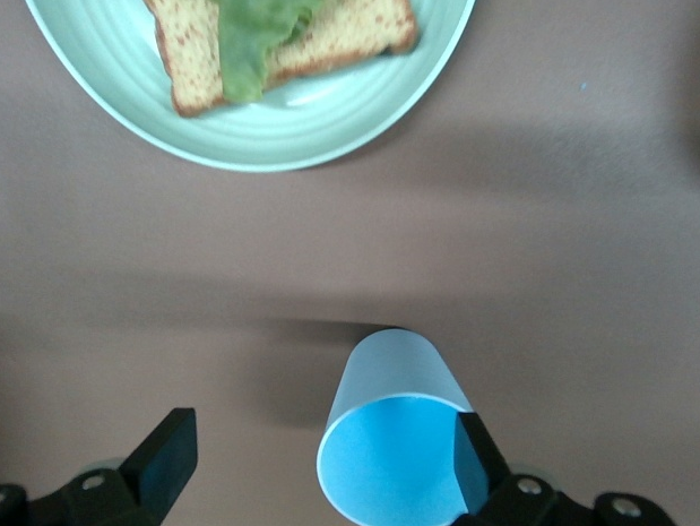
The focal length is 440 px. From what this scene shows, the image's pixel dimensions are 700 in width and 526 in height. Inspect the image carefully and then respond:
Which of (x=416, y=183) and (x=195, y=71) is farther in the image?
(x=416, y=183)

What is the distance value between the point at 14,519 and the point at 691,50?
30.9cm

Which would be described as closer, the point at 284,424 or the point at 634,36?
the point at 634,36

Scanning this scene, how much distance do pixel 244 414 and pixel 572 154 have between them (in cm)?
24.6

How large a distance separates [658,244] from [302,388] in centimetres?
22.3

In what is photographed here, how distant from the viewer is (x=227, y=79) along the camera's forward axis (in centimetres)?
18.4

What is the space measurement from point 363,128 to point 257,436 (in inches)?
8.09

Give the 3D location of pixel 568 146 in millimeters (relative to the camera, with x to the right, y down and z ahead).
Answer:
(113, -60, 226)

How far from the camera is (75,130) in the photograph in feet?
0.754

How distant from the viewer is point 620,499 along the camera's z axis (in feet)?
0.315

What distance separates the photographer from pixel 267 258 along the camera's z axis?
0.248 m

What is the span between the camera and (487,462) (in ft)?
0.381

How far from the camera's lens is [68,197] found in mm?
241

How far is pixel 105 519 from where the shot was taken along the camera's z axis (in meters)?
0.085

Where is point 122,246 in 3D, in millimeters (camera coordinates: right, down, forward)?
(-129, -10, 249)

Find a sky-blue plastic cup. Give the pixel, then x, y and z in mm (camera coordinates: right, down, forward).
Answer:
(398, 447), at (28, 105, 246)

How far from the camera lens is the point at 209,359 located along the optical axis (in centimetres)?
26.9

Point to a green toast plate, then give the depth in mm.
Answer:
[273, 146], 216 mm

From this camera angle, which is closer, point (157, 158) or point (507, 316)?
point (157, 158)
